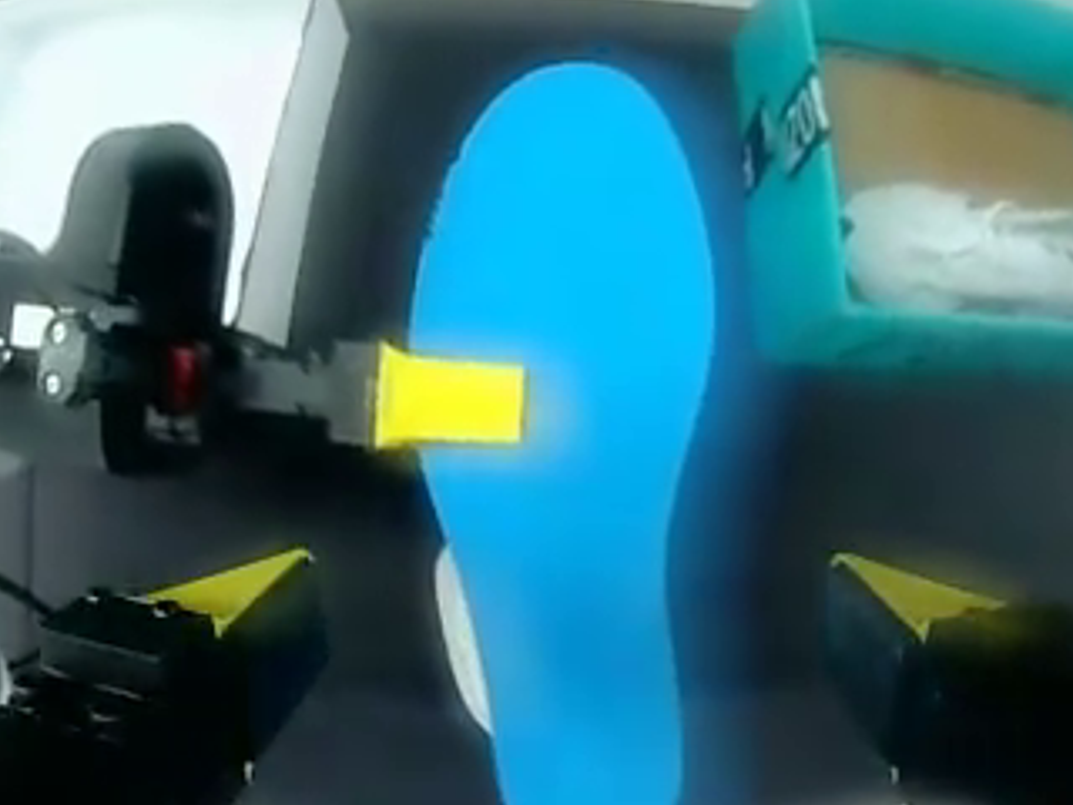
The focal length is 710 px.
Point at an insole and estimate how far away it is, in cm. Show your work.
Location: (571, 266)
Edge pixels: (424, 467), (682, 467)
Apparent span = 682 - 424 = 258 px
Physical span ≈ 7.4 cm
Distance = focal length * physical span / apparent span = 710 * 7.4 / 258 = 20.4 cm
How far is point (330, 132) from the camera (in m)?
0.541
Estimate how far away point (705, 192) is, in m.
0.555
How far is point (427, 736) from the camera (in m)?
0.439
